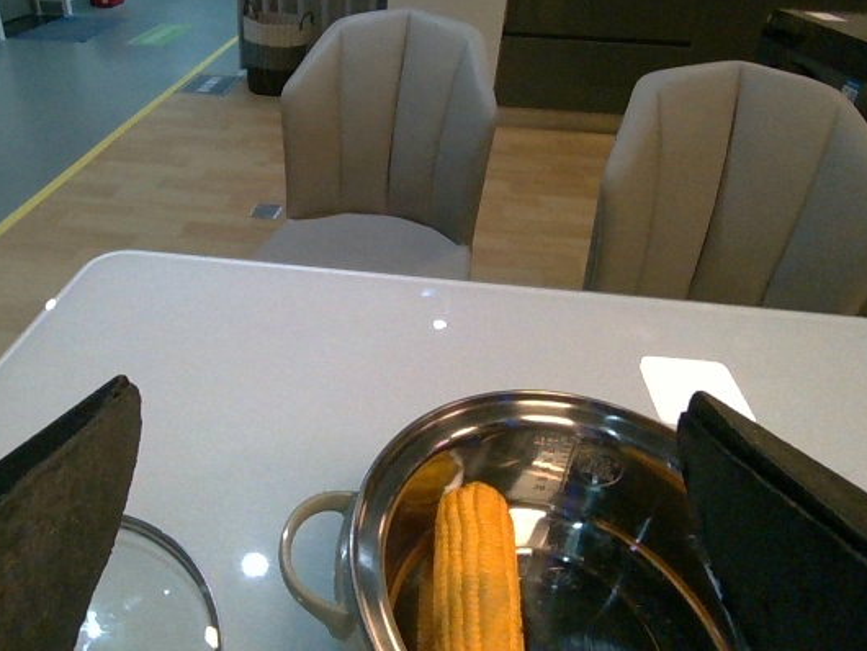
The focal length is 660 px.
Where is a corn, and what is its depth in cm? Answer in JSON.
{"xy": [475, 576], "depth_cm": 34.0}
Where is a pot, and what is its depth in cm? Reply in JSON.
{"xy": [372, 494], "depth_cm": 35.1}
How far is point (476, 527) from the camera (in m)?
0.36
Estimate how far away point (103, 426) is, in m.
0.09
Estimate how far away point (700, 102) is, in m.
1.10
